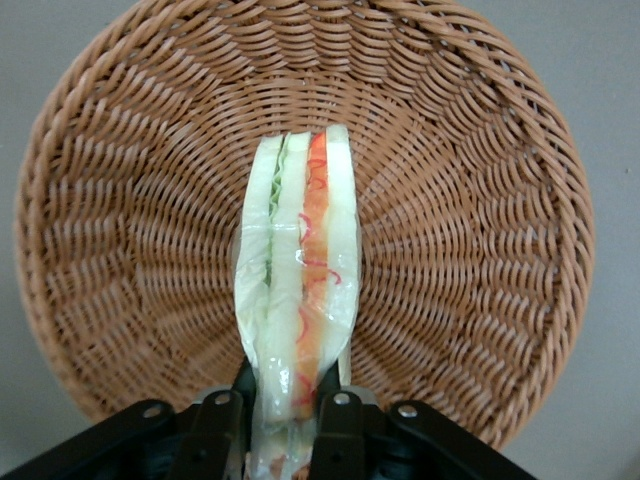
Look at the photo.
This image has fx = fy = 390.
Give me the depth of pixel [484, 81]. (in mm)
About 178 mm from the camera.
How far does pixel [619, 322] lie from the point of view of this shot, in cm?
I'd estimate 25.4 cm.
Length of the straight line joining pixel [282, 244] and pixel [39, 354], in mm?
232 mm or so.
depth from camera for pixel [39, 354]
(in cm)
27.1 cm, roughly.
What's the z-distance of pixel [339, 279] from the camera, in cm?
It's about 14.8 cm away.
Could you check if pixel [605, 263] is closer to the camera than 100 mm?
No.
